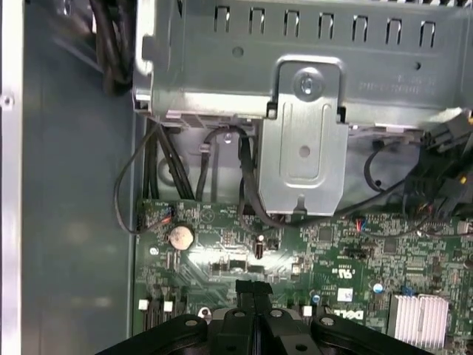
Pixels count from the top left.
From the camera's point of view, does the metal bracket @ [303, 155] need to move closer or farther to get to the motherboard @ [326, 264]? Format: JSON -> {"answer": "farther"}
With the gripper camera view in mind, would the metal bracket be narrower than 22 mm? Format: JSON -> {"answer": false}
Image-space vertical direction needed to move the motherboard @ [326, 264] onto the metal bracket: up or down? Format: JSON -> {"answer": "up"}
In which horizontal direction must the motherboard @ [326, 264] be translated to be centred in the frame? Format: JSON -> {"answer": "left"}
